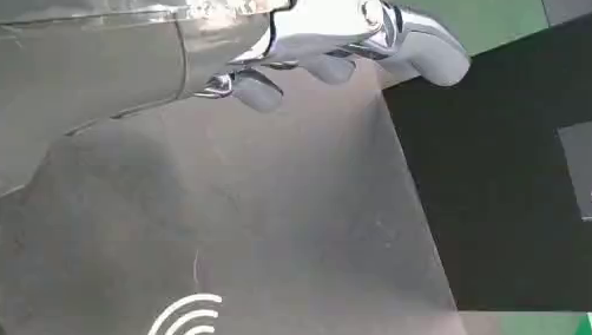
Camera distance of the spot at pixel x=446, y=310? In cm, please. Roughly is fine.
around 28 cm

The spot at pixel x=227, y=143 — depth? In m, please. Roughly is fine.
around 0.20 m

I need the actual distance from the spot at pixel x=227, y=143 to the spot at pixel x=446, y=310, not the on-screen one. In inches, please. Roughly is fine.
around 7 in

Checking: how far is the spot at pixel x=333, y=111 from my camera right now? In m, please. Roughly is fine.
around 0.25 m

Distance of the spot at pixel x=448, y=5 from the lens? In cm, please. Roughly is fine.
around 37 cm

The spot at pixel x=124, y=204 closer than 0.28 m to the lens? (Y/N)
Y

